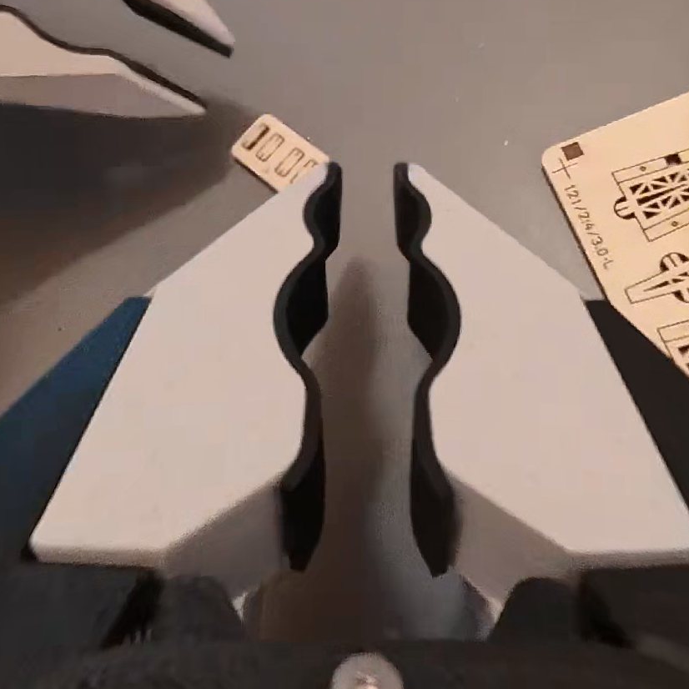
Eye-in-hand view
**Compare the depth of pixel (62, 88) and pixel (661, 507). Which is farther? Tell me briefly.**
Looking at pixel (62, 88) and pixel (661, 507), the one further back is pixel (62, 88).

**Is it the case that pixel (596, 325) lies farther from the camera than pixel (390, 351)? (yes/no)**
no

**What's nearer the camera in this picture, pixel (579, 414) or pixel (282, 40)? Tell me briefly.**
Measured from the camera, the closer of pixel (579, 414) and pixel (282, 40) is pixel (579, 414).

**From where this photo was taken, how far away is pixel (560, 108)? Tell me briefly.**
In this image, the depth of pixel (560, 108) is roughly 16 cm.

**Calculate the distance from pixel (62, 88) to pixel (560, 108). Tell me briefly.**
Straight-line distance, pixel (62, 88) to pixel (560, 108): 13 cm.

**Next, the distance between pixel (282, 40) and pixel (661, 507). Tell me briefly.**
The distance of pixel (282, 40) from pixel (661, 507) is about 18 cm.

